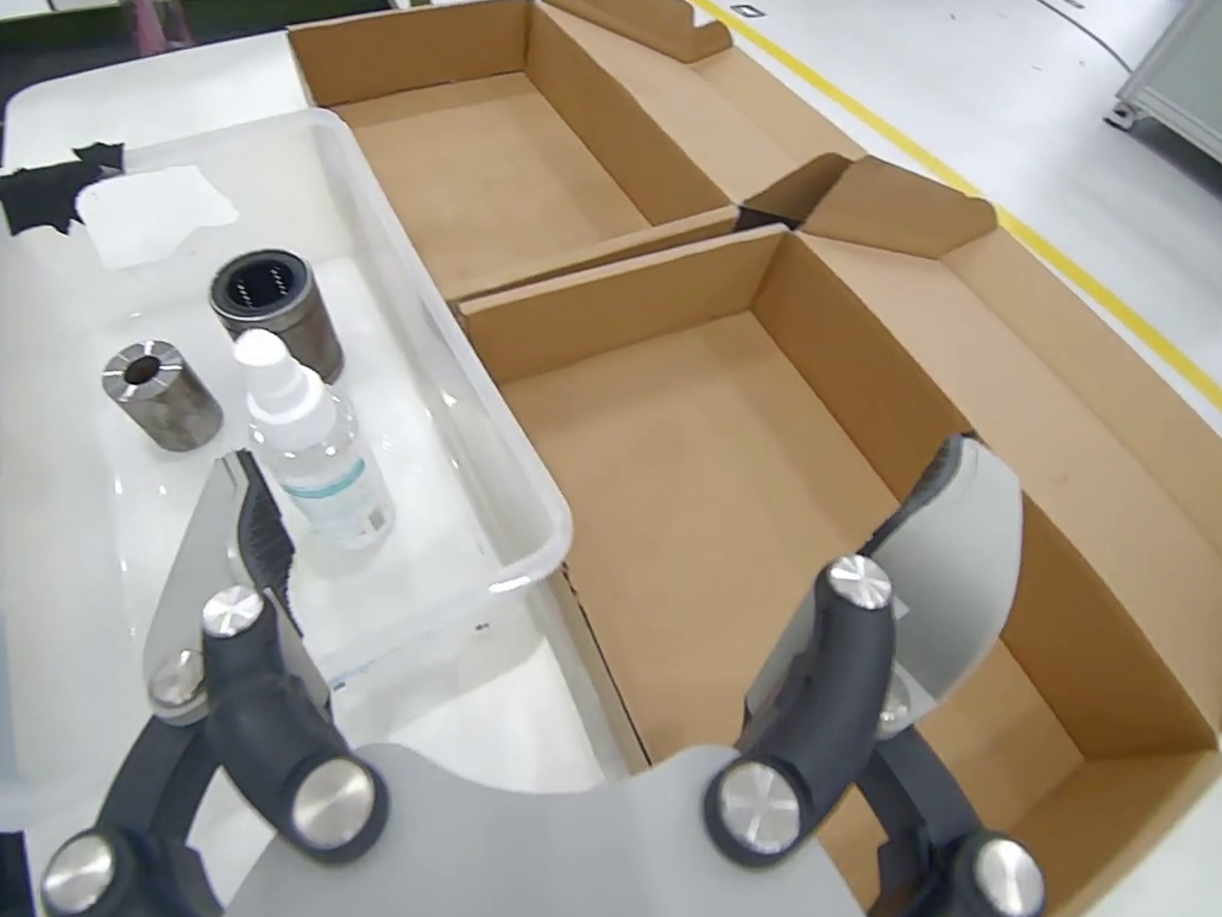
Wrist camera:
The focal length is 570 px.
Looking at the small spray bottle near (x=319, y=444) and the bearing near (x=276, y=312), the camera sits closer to the small spray bottle.
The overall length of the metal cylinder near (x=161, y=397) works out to 6.2 cm.
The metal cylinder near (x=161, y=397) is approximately 3.8 cm in width.
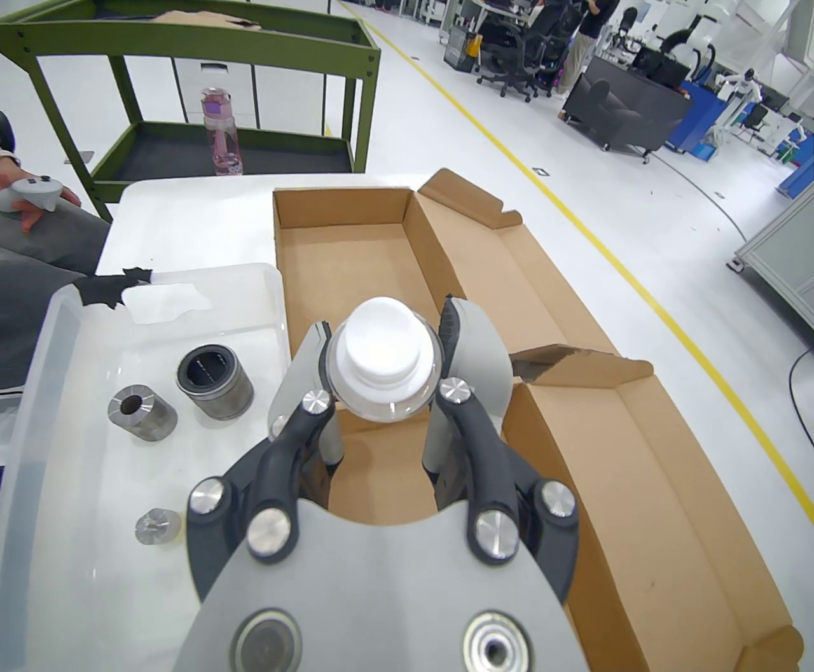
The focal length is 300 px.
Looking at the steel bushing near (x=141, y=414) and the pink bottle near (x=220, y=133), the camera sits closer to the steel bushing.
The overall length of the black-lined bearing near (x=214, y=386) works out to 8.0 cm.
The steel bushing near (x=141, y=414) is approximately 4.0 cm in width.
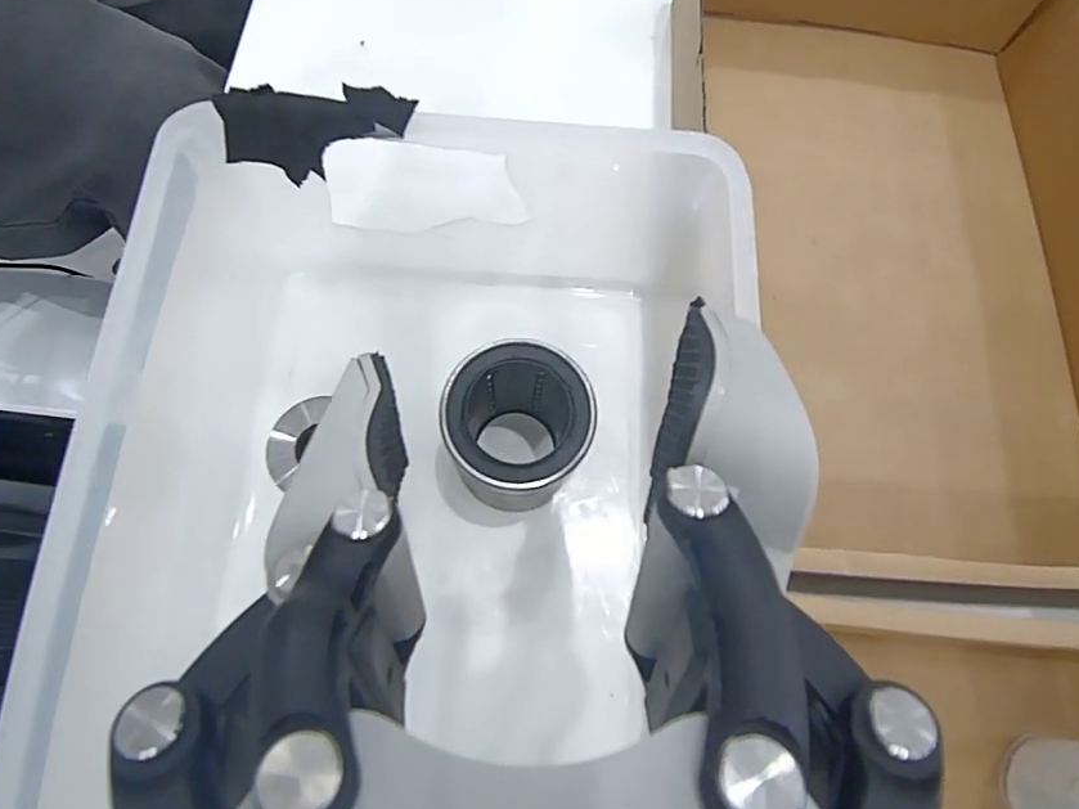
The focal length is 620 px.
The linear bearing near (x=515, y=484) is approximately 5.0 cm in width.
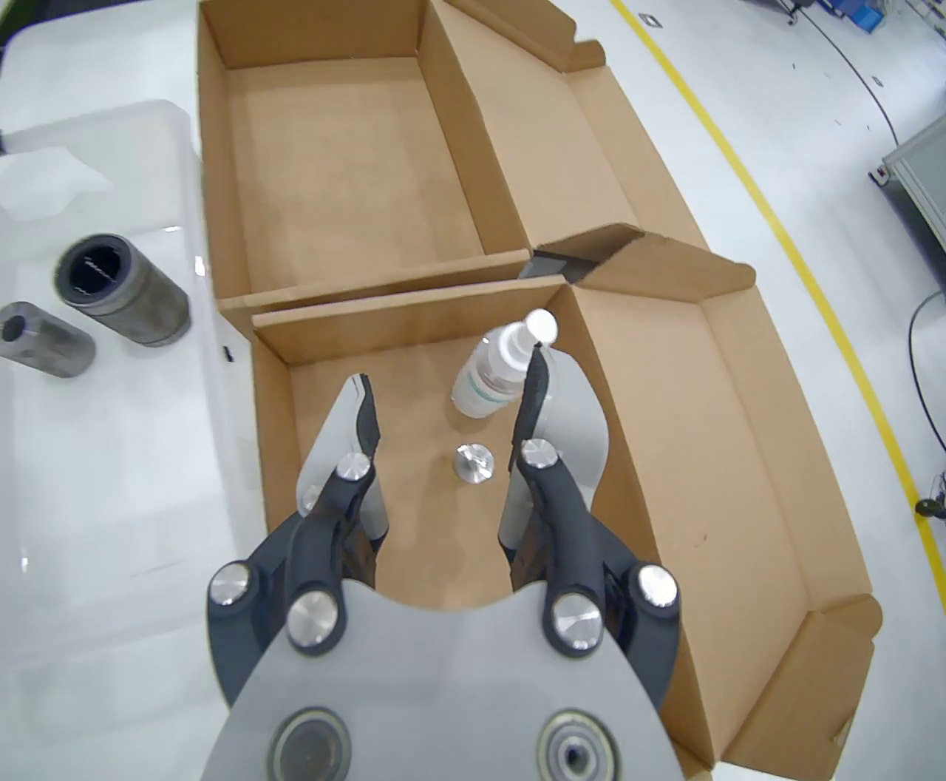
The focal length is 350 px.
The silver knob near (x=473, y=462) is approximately 2.6 cm in width.
